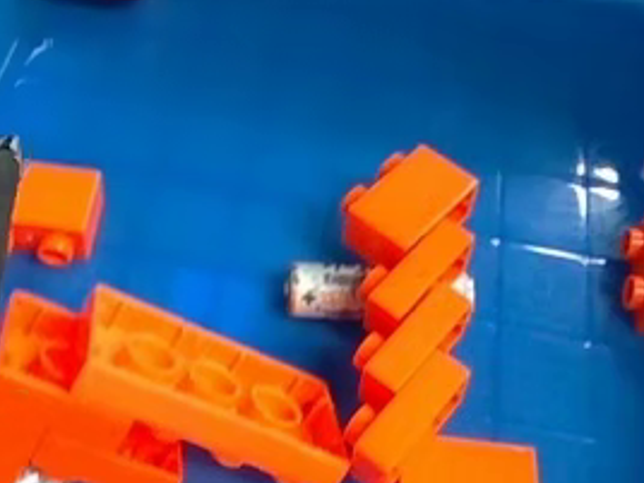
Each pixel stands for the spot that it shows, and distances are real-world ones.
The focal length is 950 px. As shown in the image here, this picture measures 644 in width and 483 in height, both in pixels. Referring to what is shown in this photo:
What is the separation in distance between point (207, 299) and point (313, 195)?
43mm

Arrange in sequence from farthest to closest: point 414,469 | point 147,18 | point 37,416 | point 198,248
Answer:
point 147,18 > point 198,248 > point 414,469 > point 37,416

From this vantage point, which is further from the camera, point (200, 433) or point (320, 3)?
point (320, 3)

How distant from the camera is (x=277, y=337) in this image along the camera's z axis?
235mm

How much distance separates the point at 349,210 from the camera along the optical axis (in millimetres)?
230

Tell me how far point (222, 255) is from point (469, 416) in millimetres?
72

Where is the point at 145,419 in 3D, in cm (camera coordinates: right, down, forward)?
(-3.4, 3.4, 18.6)

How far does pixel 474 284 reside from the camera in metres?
0.239

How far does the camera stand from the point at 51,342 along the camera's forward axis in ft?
0.642

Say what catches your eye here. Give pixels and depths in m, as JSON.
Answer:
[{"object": "battery", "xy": [330, 287], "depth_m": 0.231}, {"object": "orange blocks", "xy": [188, 383], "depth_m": 0.196}]

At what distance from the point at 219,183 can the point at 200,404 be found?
8.4 centimetres

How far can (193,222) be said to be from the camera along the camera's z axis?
9.81 inches

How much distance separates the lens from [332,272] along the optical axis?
233 millimetres

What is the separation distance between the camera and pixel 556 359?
24.2cm

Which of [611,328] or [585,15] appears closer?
[611,328]

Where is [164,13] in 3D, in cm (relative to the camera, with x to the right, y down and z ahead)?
(-4.9, -7.1, 28.9)

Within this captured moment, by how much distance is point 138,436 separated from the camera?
0.646 feet

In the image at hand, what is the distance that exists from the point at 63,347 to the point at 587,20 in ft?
0.666
